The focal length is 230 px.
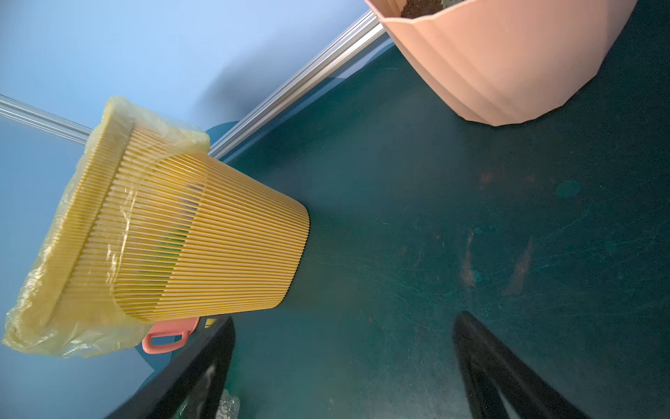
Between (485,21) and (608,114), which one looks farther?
(608,114)

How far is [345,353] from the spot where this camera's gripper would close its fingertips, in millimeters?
274

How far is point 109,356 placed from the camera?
59.0 cm

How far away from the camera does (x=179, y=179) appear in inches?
10.72

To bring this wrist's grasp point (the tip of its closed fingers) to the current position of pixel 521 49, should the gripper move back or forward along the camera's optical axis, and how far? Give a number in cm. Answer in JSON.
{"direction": "forward", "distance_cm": 7.5}

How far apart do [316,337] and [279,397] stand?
11.2 centimetres

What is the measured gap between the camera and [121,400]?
59.6cm

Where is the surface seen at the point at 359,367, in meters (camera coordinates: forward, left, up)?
(0.302, -0.030, -0.210)

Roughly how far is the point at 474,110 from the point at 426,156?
0.085m

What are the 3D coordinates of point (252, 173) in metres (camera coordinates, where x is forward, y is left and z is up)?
(0.657, 0.234, 0.051)

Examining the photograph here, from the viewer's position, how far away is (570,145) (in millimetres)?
234

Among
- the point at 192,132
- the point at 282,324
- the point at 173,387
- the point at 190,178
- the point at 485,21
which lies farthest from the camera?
the point at 282,324

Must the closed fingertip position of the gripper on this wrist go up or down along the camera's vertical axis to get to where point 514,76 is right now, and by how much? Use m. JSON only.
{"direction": "up", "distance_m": 0.139}

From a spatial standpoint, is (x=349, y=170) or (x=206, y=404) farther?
(x=349, y=170)

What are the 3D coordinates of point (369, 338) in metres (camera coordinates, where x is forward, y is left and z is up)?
(0.306, -0.042, -0.178)

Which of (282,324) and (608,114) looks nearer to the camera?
(608,114)

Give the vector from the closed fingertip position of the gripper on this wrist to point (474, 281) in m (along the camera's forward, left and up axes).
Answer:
(0.157, -0.148, -0.039)

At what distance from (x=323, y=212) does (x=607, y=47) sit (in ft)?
1.234

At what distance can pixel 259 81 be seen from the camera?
52.0 centimetres

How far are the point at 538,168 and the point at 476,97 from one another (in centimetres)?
9.9

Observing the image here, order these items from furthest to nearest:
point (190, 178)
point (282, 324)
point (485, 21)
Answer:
point (282, 324) → point (190, 178) → point (485, 21)

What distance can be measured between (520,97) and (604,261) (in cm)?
14.8

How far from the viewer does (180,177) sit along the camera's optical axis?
272 millimetres

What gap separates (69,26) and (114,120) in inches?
14.52

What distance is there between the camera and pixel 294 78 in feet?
1.538

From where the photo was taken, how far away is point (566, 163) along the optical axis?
0.231 metres

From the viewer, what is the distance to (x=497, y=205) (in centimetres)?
25.9
